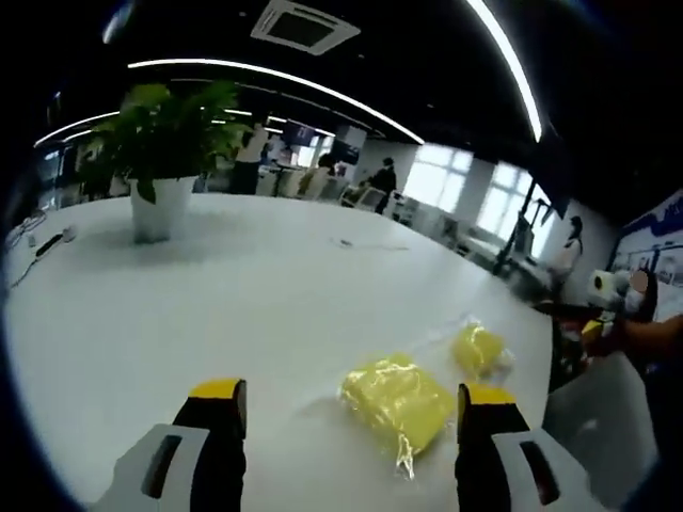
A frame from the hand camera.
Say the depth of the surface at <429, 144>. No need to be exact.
182 in

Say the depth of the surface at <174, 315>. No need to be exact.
8 in

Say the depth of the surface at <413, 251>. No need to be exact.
31 in

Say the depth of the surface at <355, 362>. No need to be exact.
9 in

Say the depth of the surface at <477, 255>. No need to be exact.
85 in

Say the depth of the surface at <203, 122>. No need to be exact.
10 in

